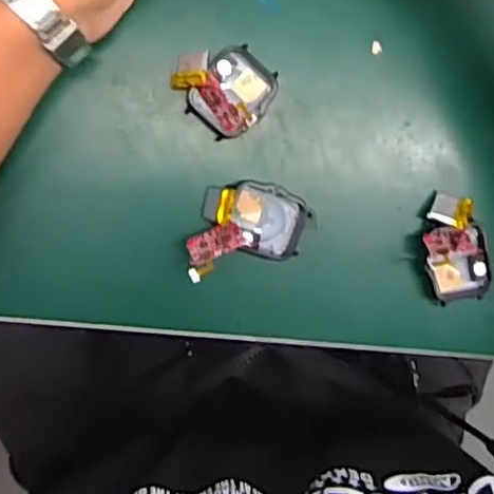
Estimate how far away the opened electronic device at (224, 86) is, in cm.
36.0
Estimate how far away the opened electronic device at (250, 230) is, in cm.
36.5
